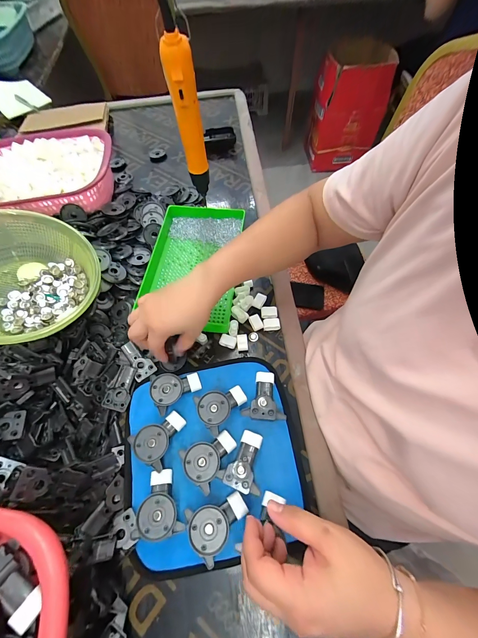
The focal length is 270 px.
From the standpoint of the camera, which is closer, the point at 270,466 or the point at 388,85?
the point at 270,466

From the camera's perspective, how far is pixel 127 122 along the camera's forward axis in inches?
28.27

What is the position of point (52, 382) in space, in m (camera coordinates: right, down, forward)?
(-0.252, 0.085, 0.361)

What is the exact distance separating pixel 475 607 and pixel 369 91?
69.64 inches

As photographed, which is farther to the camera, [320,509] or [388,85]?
[388,85]

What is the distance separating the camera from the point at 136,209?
517 mm

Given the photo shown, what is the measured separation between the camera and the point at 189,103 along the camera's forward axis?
344 mm

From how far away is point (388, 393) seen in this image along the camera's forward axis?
24.4cm

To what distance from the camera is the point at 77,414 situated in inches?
13.68

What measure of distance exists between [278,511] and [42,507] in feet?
0.848

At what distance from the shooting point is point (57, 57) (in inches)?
38.58

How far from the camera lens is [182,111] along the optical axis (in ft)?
1.142

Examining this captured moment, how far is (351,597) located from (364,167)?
37.5cm

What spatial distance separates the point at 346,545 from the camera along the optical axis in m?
0.208

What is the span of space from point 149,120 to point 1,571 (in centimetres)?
90.4

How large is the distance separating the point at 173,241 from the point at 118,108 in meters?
0.554

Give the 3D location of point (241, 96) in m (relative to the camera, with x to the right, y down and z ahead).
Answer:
(0.007, -0.612, 0.736)

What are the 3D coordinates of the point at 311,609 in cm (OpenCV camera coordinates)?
(5.0, 20.2, 18.6)

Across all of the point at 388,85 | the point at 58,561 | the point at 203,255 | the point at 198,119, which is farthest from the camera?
the point at 388,85

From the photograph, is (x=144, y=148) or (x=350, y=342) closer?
(x=350, y=342)

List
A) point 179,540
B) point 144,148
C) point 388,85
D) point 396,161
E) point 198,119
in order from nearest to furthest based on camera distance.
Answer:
point 396,161, point 179,540, point 198,119, point 144,148, point 388,85

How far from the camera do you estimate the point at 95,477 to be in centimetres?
31.8

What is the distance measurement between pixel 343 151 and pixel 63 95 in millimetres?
1384
